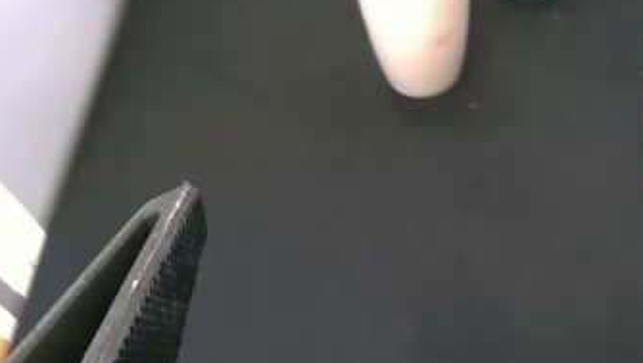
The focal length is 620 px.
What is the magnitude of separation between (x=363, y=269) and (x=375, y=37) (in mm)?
161

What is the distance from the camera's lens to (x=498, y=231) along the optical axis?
0.357 m

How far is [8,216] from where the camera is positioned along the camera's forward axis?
448 mm

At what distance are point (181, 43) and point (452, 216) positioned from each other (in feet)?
1.059

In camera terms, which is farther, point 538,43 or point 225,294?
point 538,43

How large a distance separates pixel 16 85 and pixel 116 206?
0.121m

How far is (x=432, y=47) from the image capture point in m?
0.419

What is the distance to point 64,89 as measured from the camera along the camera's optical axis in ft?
1.749

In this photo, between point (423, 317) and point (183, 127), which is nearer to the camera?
point (423, 317)

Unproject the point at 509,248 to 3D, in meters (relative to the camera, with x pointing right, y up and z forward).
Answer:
(0.108, -0.038, 0.346)

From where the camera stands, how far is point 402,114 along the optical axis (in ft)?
1.460

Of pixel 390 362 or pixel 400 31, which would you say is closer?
pixel 390 362

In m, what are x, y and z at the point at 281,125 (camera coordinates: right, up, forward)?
(-0.028, 0.040, 0.467)

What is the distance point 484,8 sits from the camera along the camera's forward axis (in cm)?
50.7

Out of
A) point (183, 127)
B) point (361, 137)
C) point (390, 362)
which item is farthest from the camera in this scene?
point (183, 127)

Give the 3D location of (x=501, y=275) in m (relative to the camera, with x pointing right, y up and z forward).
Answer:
(0.101, -0.053, 0.337)

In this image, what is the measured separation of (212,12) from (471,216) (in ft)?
1.158

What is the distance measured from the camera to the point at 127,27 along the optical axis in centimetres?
62.3

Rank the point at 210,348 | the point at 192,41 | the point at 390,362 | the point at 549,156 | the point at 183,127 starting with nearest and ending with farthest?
1. the point at 390,362
2. the point at 210,348
3. the point at 549,156
4. the point at 183,127
5. the point at 192,41

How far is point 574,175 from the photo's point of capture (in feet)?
1.215

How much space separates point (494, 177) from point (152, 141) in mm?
259

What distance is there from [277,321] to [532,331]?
142 mm

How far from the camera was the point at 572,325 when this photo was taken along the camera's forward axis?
30.6 centimetres
